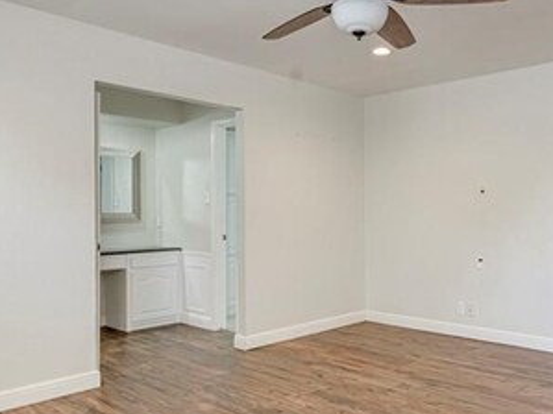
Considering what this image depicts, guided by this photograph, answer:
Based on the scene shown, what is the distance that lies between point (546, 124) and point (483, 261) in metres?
1.40

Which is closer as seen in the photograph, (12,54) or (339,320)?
(12,54)

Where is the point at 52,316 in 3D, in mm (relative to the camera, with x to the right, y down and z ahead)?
(-1487, 761, 3835)

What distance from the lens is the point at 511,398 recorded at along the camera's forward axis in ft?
10.9

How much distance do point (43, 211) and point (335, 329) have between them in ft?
10.2

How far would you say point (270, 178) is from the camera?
5.18m

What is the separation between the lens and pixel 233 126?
570 centimetres

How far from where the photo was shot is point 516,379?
3692mm

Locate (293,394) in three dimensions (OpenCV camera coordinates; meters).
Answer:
(0.13, 1.30, 3.63)

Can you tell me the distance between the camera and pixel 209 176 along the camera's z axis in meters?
5.84

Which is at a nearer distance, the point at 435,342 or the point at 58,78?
the point at 58,78

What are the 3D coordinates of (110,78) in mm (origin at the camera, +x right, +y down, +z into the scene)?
(-1170, -922, 4110)

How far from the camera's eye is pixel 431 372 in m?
3.98

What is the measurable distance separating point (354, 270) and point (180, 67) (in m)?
2.89

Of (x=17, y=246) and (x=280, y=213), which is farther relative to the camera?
(x=280, y=213)

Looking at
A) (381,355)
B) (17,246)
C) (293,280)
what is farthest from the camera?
(293,280)

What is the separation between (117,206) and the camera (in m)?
6.46

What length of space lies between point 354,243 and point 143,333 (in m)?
2.46

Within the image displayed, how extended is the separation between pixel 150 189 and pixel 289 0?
386 cm

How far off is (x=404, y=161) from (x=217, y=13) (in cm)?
283

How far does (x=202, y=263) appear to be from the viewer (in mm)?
5965

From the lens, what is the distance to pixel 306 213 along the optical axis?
5482 millimetres

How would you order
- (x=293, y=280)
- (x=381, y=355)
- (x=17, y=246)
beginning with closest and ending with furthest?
(x=17, y=246) → (x=381, y=355) → (x=293, y=280)
